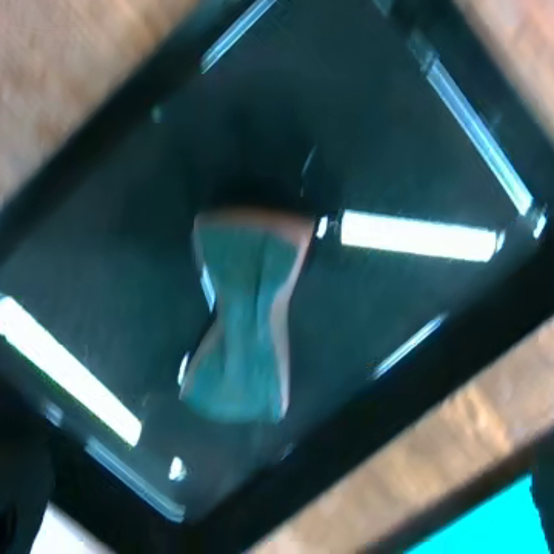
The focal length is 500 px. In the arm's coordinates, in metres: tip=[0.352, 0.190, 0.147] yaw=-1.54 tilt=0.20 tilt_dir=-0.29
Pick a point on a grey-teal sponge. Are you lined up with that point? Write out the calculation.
Grey-teal sponge: at (243, 314)
Where the gripper would land: (274, 283)
Gap right in the picture ≈ -0.012 m
Gap up in the picture ≈ -0.015 m
Picture right, in the arm's axes = (cos(yaw), sin(yaw)) = (cos(-1.54), sin(-1.54)) = (0.031, -1.000)
Picture up, in the arm's axes = (-sin(yaw), cos(yaw)) = (1.000, 0.031)
Move = gap right × picture right + gap up × picture up = -0.012 × (0.031, -1.000) + (-0.015) × (1.000, 0.031) = (-0.015, 0.012) m
New position = tip + move = (0.352, 0.190) + (-0.015, 0.012) = (0.337, 0.202) m
Length of the move = √((-0.015)² + 0.012²) = 0.019 m
Lined up (within 0.02 m)? 0.019 < 0.02, so yes
